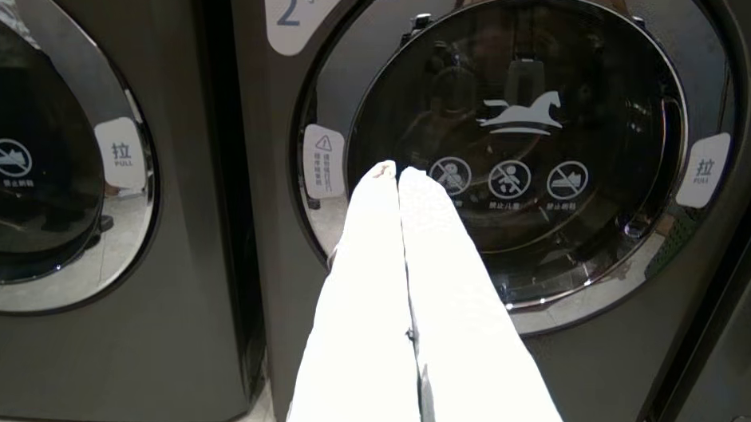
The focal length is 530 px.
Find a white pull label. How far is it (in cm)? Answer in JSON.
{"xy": [709, 154], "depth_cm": 62.8}
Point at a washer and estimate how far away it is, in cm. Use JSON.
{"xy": [49, 281], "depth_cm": 77.8}
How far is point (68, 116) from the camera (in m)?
0.655
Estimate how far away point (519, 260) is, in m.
0.729
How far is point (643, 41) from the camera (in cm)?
56.8
